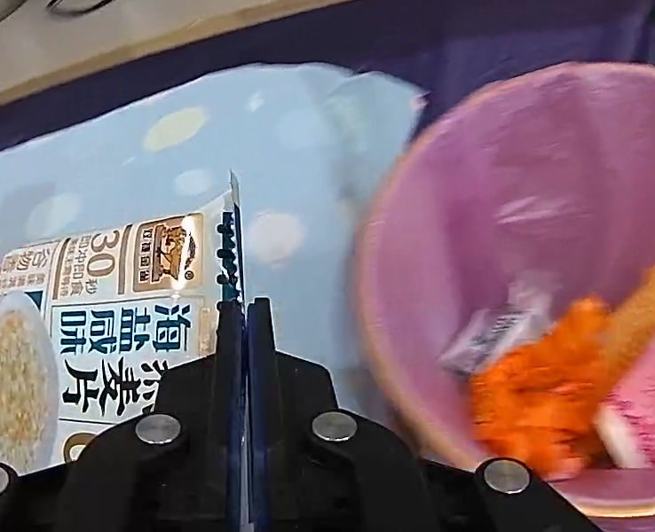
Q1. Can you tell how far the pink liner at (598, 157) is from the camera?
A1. The camera is 31.4 cm from the pink liner at (598, 157).

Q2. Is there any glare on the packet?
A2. Yes, a bright spot

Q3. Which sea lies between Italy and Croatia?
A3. The Adriatic Sea

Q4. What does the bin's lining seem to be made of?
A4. It seems to be made of thin plastic.

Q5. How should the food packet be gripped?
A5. Gently, without tearing it

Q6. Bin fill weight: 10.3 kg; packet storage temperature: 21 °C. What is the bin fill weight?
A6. The bin fill weight is 10.3 kg.

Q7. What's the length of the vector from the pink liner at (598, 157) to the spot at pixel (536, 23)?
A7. ~28.4 cm

